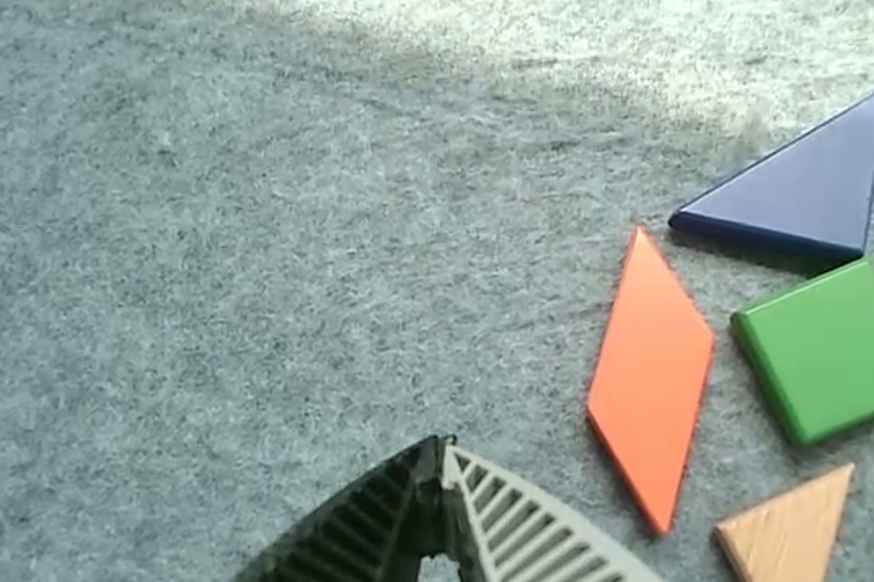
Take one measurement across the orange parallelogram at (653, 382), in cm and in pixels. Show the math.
Physical size ≈ 2.6 cm
Endpoints: (593, 367), (701, 394)
Size in the image = sqrt((701 - 593)^2 + (394 - 367)^2) = 111 px
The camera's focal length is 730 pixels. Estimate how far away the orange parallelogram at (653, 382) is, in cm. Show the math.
Depth = focal length * physical size / size in the image = 730 * 2.6 / 111 = 17.1 cm
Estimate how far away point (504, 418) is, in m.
0.185
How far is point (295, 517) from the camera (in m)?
0.184
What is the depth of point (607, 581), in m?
0.093
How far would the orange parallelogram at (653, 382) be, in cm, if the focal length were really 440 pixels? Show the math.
Depth = focal length * physical size / size in the image = 440 * 2.6 / 111 = 10.3 cm
